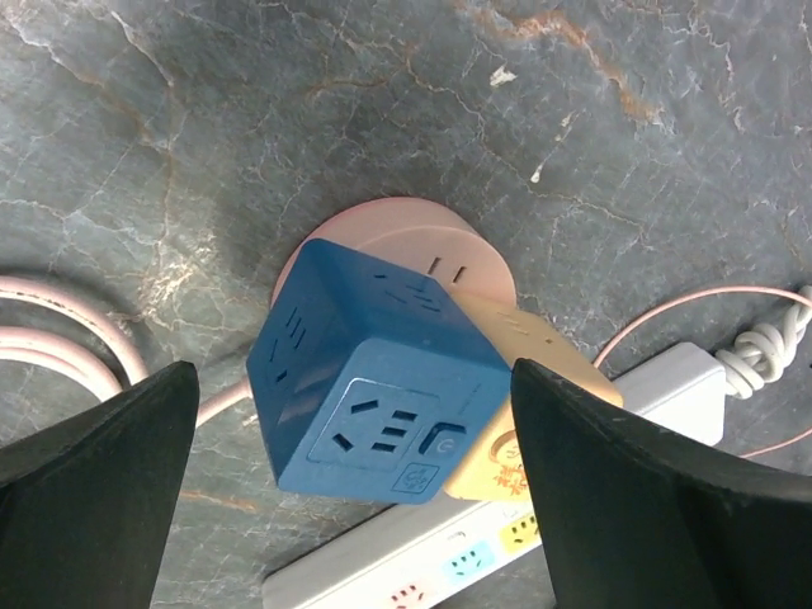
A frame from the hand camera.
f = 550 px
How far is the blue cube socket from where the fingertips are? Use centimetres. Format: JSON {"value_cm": 0.8}
